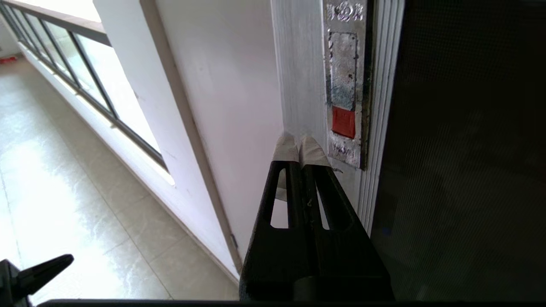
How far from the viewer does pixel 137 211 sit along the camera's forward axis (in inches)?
76.33

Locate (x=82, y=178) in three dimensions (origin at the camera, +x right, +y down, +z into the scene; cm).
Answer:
(-160.5, 20.1, 227.7)

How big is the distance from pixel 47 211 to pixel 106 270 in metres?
0.858

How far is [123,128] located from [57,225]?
0.857 metres

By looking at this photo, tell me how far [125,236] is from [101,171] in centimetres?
79.8

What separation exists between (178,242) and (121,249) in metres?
0.366

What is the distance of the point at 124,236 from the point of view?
1803 mm

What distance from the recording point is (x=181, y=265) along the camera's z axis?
1.614 metres

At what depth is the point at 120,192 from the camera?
2.094m

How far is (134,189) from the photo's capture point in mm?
2096

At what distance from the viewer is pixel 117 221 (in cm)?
189.8

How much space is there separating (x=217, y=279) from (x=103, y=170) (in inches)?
58.81

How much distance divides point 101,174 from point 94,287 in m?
1.022

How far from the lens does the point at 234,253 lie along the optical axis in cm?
125.0

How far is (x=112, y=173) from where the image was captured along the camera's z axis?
2.272 metres

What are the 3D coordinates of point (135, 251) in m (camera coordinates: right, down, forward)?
(-0.877, 0.612, 1.714)

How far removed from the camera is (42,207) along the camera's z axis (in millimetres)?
2083

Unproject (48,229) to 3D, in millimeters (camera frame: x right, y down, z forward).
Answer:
(-1595, 534, 1916)
